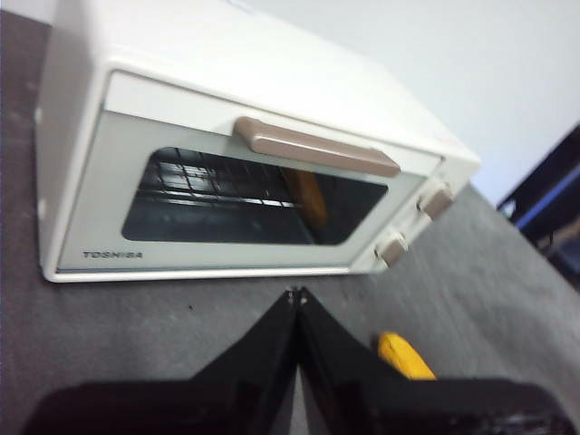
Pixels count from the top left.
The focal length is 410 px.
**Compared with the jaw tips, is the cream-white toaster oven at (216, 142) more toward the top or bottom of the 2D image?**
Top

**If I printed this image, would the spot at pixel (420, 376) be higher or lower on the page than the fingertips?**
Lower

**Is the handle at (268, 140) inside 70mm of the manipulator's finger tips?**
Nope

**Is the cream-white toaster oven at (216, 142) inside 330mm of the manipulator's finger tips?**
Yep

